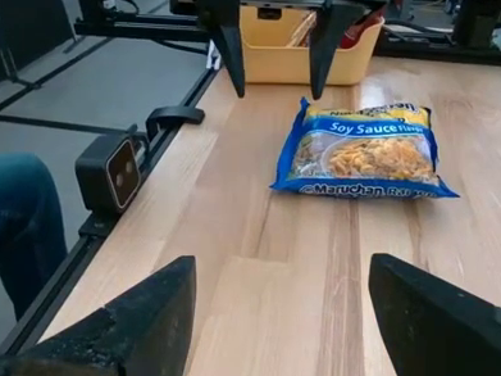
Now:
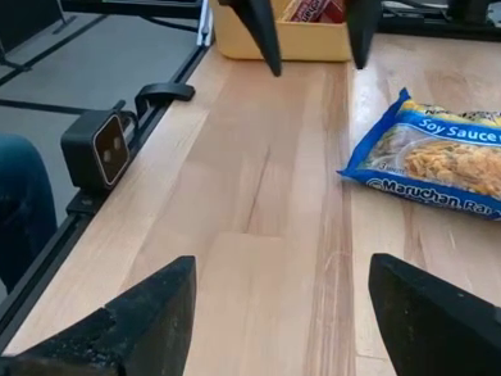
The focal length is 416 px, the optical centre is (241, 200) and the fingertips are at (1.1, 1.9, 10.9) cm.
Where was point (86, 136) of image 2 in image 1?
[99, 161]
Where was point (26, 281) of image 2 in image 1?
[39, 304]
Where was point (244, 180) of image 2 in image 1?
[253, 204]
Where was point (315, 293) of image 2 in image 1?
[324, 319]
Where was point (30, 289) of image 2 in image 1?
[43, 311]
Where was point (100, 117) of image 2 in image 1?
[113, 142]
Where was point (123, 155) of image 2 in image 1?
[135, 179]
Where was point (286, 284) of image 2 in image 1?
[295, 310]
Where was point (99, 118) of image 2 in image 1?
[112, 143]
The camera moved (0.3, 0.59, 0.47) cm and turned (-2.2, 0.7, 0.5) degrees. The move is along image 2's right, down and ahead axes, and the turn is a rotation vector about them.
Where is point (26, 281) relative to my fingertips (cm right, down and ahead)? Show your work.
In image 1: (39, 304)
Lens distortion: small
With the camera's turn undone = (39, 304) rotated by (2.2, -0.7, -0.5) degrees = (35, 290)
Disparity in x = 35 - 26 = 9 px, too small to triangulate
Depth by eye ≈ 25.1 cm
Right of the camera = (x - centre x) × depth / focal length = (26 - 241) × 25.1 / 416 = -13.0 cm
Down from the camera = (y - centre y) × depth / focal length = (281 - 200) × 25.1 / 416 = 4.9 cm
From the fingertips = (right, down, depth) - fingertips = (-13.0, 4.9, 25.1) - (1.1, 1.9, 10.9) = (-14.1, 3.0, 14.2) cm
Would the fingertips close on that exact spot? no
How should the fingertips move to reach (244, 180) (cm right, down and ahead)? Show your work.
In image 1: (253, 204)
Lens distortion: small
With the camera's turn undone = (253, 204) rotated by (2.2, -0.7, -0.5) degrees = (248, 188)
Disparity in y = 188 - 180 = 8 px, too small to triangulate
Depth by eye ≈ 33.4 cm
Right of the camera = (x - centre x) × depth / focal length = (244 - 241) × 33.4 / 416 = 0.2 cm
Down from the camera = (y - centre y) × depth / focal length = (180 - 200) × 33.4 / 416 = -1.6 cm
From the fingertips = (right, down, depth) - fingertips = (0.2, -1.6, 33.4) - (1.1, 1.9, 10.9) = (-0.9, -3.5, 22.5) cm
Would the fingertips close on that exact spot? no
